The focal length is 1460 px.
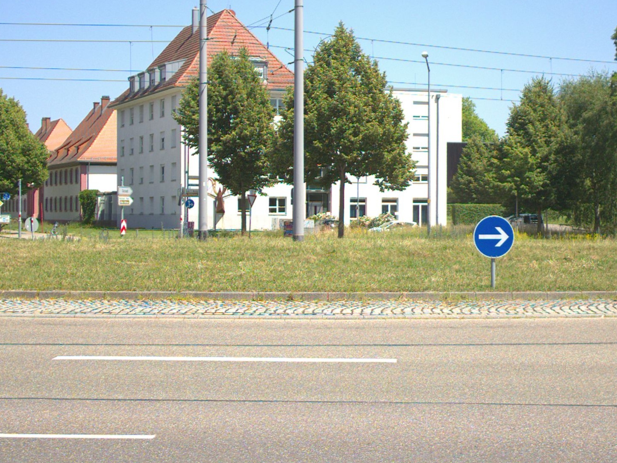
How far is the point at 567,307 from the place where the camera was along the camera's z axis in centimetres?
1854

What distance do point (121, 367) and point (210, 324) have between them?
406 cm

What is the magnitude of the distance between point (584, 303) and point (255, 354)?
6736 millimetres

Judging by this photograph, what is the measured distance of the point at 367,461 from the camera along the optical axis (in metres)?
8.42

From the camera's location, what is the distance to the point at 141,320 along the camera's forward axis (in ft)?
57.1

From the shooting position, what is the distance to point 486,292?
65.3 ft

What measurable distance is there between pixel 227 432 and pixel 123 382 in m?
2.48

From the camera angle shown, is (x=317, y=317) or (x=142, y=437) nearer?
(x=142, y=437)

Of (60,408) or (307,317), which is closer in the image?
(60,408)

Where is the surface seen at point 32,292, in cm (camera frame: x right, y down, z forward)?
(-374, 82, 1998)

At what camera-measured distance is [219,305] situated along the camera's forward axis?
18487 mm

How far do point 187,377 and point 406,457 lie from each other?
3892mm

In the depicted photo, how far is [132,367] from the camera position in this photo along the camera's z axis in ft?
42.1

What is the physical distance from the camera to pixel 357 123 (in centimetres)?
7965

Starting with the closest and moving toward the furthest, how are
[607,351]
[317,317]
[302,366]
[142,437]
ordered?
[142,437] → [302,366] → [607,351] → [317,317]

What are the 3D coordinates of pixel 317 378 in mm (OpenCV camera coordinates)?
(74, 1213, 12140)

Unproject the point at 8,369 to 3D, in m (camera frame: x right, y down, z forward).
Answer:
(-2.58, 1.18, 12.66)

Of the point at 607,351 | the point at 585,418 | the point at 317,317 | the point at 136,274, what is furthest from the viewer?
the point at 136,274

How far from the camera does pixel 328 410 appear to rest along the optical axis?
1038cm

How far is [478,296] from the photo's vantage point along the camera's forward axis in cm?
1994

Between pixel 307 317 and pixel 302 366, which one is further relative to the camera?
pixel 307 317

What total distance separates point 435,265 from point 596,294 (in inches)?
183

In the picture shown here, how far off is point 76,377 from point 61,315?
5.78 metres
